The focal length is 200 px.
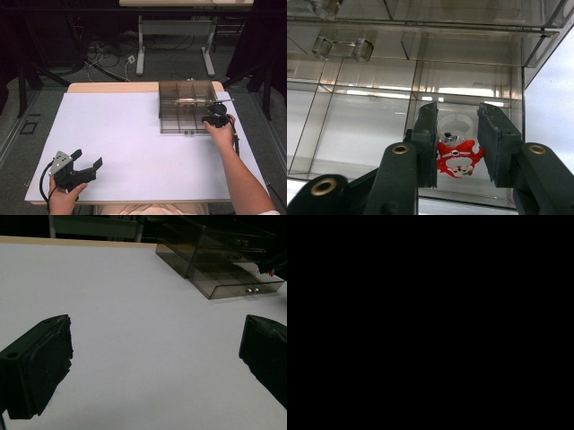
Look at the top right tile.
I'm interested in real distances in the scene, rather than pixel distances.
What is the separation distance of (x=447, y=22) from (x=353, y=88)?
0.11m

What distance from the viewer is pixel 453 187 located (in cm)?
13.1

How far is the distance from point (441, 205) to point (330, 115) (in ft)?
0.36

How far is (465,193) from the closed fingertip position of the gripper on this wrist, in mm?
55

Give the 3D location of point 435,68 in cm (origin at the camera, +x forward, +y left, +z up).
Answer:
(16.2, -0.4, 3.2)

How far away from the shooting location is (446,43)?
0.341ft

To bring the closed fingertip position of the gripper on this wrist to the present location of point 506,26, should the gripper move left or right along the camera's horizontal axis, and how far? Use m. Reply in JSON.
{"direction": "right", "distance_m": 0.019}

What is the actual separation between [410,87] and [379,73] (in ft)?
0.10

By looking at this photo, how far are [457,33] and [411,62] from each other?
7.8cm

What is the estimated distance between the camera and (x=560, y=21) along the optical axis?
7.8 centimetres

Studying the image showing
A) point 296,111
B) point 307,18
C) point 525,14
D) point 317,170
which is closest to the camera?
point 525,14

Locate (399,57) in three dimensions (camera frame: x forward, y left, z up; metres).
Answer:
(0.125, 0.019, 0.032)

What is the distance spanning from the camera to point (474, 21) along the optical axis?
8.7 cm

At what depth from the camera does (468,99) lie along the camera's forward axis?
15.0cm

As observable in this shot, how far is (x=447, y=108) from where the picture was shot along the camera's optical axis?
15.0 cm

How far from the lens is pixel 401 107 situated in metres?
0.16

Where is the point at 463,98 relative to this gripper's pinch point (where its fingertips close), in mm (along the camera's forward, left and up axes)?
(39, -10, 13)

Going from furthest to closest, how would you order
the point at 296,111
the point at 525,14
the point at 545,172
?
the point at 296,111
the point at 525,14
the point at 545,172

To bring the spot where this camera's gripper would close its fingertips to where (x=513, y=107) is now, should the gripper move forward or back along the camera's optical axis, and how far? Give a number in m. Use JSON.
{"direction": "forward", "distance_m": 0.030}

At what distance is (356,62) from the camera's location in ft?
0.57

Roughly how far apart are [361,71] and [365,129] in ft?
0.17

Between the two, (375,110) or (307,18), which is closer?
(307,18)

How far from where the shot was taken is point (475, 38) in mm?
96

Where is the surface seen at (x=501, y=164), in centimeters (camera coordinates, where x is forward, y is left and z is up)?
(7.4, -2.8, -2.2)

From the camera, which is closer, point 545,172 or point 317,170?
point 545,172

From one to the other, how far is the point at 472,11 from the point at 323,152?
0.14 metres

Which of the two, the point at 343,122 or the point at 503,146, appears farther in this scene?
the point at 343,122
